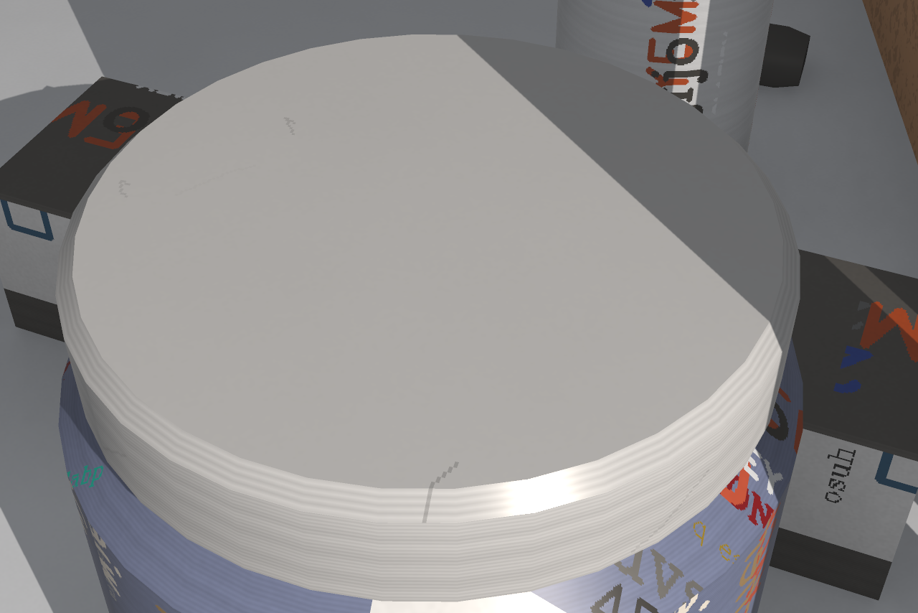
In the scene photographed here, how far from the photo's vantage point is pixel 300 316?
0.127 meters

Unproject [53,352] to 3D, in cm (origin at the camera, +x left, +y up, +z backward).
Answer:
(8.5, -1.0, -28.4)

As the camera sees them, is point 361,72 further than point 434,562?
Yes

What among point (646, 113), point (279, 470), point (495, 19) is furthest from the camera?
point (495, 19)

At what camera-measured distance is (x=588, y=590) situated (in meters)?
0.124

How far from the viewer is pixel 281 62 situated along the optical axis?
160 mm

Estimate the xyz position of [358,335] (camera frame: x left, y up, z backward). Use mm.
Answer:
(9, -3, -125)

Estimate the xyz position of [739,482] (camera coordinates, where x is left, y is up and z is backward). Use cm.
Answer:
(-2.8, -1.7, -13.4)

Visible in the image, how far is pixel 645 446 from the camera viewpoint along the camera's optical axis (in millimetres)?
116

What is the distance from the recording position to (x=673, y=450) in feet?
0.384

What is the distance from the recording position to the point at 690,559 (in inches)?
5.06

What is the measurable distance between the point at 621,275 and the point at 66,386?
0.203 ft

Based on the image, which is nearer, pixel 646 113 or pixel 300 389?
pixel 300 389

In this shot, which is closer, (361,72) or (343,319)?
(343,319)

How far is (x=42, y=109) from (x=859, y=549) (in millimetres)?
232

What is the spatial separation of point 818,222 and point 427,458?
0.724 feet

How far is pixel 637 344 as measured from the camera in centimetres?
12.4

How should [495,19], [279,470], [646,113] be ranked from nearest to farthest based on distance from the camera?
[279,470], [646,113], [495,19]

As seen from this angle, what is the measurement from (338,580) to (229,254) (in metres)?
0.035

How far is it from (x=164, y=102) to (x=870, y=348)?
0.152 meters

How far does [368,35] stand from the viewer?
1.234ft

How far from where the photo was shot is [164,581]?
0.128m

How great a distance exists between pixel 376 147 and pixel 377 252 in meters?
0.018
